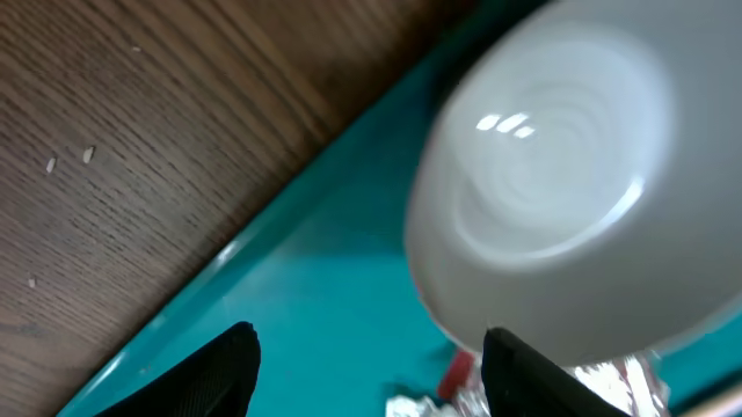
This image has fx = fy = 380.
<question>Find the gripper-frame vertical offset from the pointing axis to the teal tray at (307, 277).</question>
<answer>Down by 2.3 cm</answer>
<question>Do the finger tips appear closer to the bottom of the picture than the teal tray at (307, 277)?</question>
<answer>Yes</answer>
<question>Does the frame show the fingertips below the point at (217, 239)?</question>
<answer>Yes</answer>
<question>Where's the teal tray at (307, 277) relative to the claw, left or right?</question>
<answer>Left</answer>
